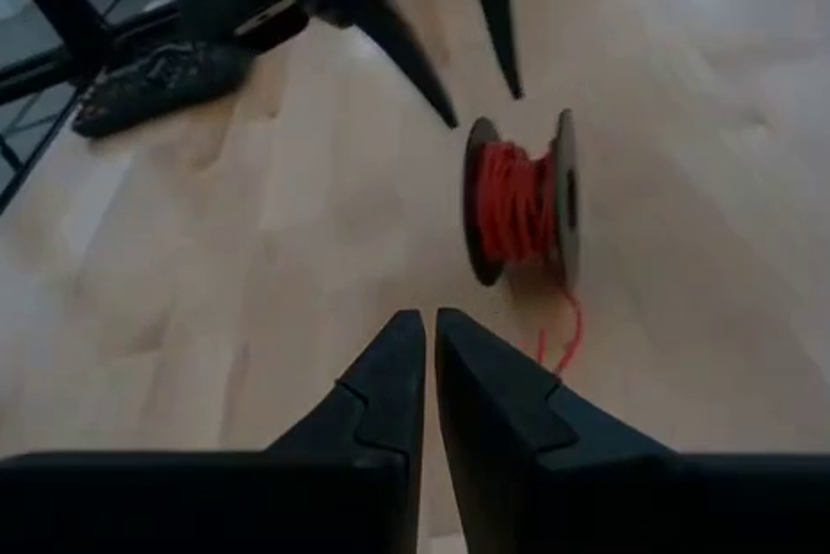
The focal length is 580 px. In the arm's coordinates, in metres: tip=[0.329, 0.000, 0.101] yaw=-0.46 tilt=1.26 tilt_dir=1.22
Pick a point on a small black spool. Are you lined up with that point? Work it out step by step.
Small black spool: at (487, 268)
Going straight down, the gripper lands at: (513, 551)
Error right in the picture ≈ 0.011 m (measured in the arm's xy plane; from this camera angle, the point appears left of the landing spot)
Error up in the picture ≈ 0.091 m
Picture right, in the arm's axes = (cos(yaw), sin(yaw)) = (cos(-0.46), sin(-0.46)) = (0.896, -0.444)
Picture up, in the arm's axes = (-sin(yaw), cos(yaw)) = (0.444, 0.896)
Move = error right × picture right + error up × picture up = 0.011 × (0.896, -0.444) + 0.091 × (0.444, 0.896) = (0.050, 0.077) m
New position = tip + move = (0.329, 0.000) + (0.050, 0.077) = (0.379, 0.077) m
Distance to move = √(0.050² + 0.077²) = 0.092 m
Lined up (within 0.02 m)? 0.092 ≥ 0.02, so no
